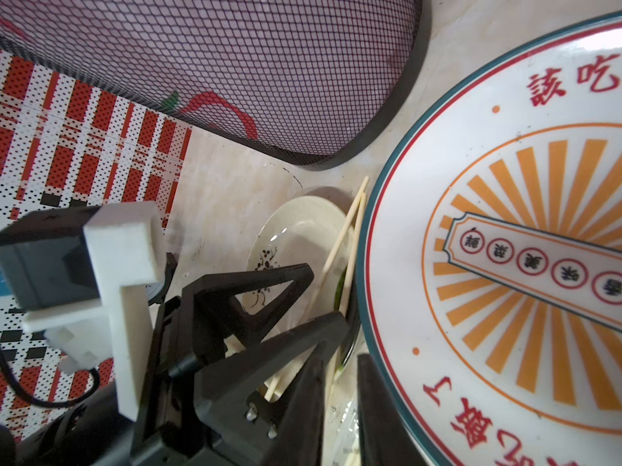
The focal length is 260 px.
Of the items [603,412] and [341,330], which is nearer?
[603,412]

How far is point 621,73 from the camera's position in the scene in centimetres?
9.9

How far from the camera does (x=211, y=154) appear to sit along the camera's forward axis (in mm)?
467

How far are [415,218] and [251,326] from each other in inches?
5.52

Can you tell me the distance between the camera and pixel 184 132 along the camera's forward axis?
614 millimetres

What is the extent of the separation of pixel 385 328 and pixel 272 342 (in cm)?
6.7

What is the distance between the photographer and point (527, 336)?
114 mm

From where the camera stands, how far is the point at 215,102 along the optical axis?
0.172 metres

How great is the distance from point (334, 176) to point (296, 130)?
5.6 centimetres

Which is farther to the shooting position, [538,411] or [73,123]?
[73,123]

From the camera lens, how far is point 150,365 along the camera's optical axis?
146 mm

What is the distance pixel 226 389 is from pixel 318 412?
0.064 meters

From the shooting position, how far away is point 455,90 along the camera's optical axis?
0.142m

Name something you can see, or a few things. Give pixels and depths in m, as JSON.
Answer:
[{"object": "empty sleeve", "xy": [343, 421], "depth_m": 0.184}]

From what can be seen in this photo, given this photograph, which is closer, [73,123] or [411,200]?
[411,200]

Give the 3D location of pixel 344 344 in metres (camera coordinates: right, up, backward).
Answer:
(0.024, -0.071, -0.179)

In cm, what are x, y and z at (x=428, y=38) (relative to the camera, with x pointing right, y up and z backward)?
(8.9, 13.7, -18.7)

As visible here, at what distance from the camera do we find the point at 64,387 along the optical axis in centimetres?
54.4
